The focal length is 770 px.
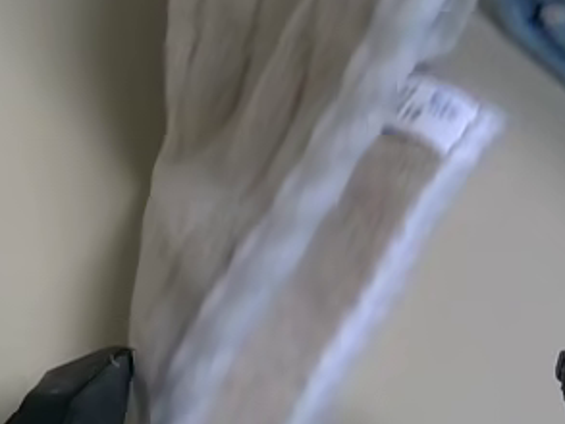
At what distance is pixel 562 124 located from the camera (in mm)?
353

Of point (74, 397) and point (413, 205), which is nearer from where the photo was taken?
point (74, 397)

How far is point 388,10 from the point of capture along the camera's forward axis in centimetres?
11.7

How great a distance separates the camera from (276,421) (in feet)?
0.50

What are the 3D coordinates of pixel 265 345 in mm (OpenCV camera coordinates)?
(-4, 30, 166)

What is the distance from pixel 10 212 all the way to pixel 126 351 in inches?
2.54

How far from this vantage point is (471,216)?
0.850 ft

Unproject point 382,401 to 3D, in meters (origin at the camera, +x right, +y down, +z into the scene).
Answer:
(0.024, 0.046, 0.180)

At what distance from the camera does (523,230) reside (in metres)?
0.27

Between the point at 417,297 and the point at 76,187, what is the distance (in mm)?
98

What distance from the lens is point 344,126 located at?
122 mm

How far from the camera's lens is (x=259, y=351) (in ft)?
0.54

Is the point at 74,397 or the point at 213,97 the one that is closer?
the point at 74,397

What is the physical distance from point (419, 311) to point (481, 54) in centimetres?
19.0

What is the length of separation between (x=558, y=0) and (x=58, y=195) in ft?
0.96

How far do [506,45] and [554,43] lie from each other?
0.077 feet

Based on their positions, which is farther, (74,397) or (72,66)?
(72,66)

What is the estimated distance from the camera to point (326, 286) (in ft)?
0.59

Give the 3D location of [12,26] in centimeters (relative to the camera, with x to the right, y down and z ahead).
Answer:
(-7.4, -5.1, 21.4)

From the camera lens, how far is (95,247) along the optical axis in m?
0.17

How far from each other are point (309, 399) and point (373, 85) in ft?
0.23
